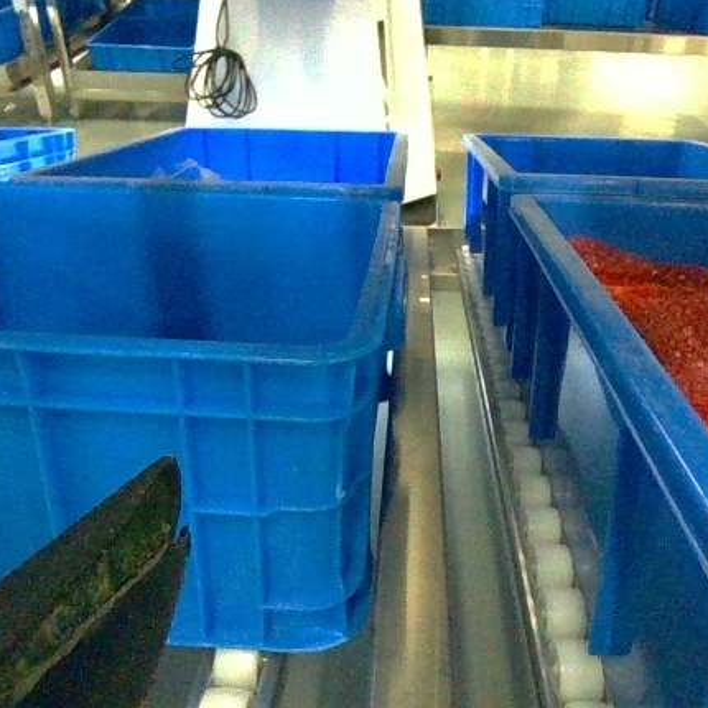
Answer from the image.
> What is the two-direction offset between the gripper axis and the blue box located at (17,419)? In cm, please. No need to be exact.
Left by 17 centimeters, down by 10 centimeters
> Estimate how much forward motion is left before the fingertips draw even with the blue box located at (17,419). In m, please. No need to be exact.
~0.14 meters
